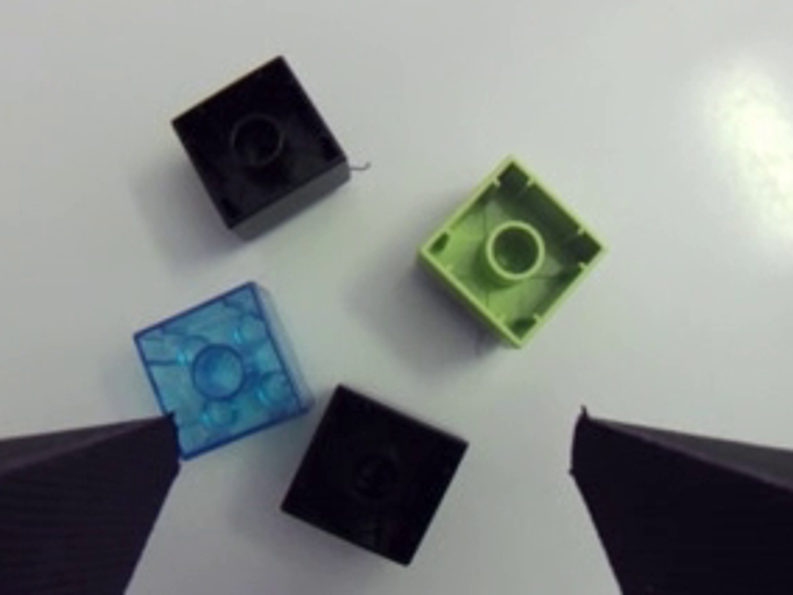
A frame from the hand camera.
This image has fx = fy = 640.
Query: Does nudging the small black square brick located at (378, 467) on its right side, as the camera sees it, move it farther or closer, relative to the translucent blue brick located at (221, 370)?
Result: closer
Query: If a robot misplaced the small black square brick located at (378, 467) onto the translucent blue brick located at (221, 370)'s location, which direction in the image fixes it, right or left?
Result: right
